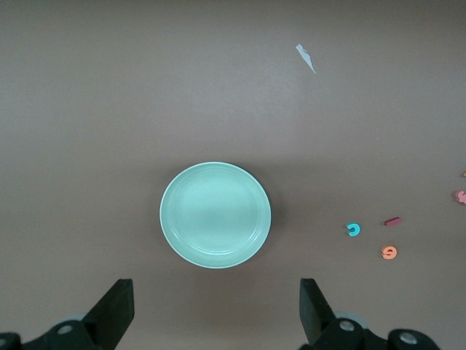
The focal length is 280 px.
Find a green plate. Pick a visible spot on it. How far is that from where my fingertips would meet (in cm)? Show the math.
Where the fingertips would meet: pixel (217, 285), depth ≈ 16.4 cm
Green plate: pixel (215, 215), depth ≈ 52.0 cm
Ahead = object depth - fingertip depth = 52.0 - 16.4 = 35.6 cm
Right of the fingertips ≈ -2.5 cm
Down from the fingertips ≈ 0.6 cm
Straight-line distance = sqrt(ahead^2 + right^2 + down^2) = sqrt(35.6^2 + (-2.5)^2 + 0.6^2) = 35.7 cm
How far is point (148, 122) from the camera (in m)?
0.497
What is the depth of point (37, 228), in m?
0.544
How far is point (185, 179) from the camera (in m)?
0.499
